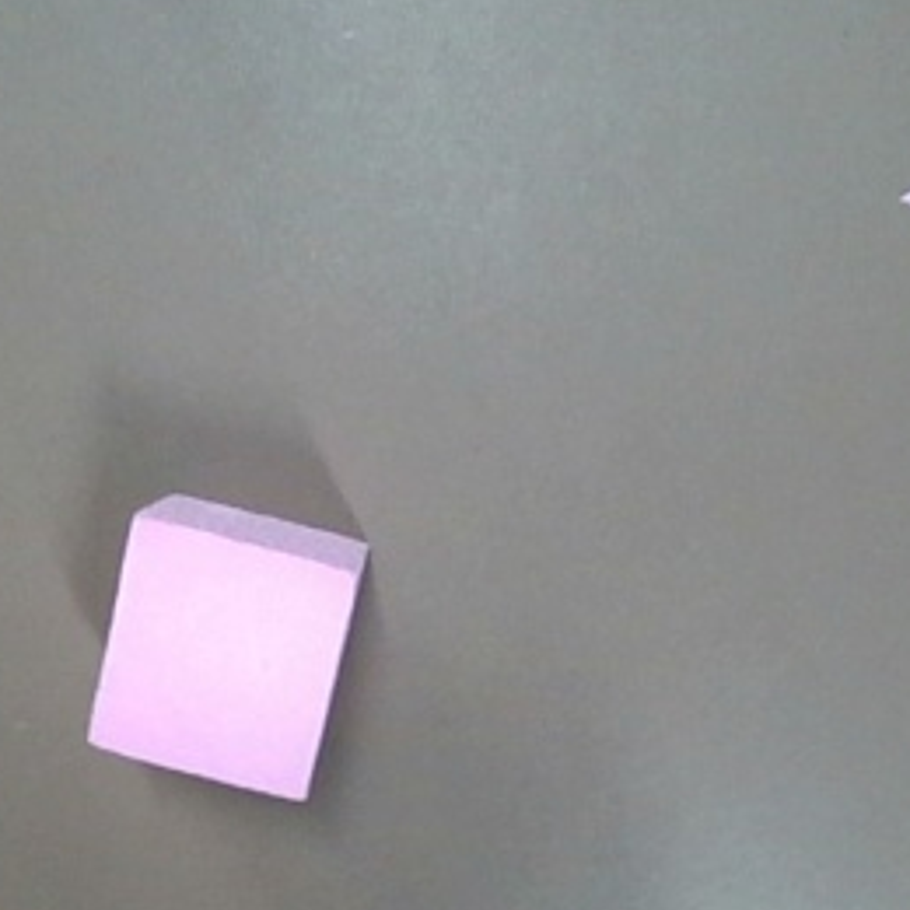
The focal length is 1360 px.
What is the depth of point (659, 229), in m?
0.382
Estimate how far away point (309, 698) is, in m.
0.352
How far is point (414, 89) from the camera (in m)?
0.379
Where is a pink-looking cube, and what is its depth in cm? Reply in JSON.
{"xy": [236, 603], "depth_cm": 34.8}
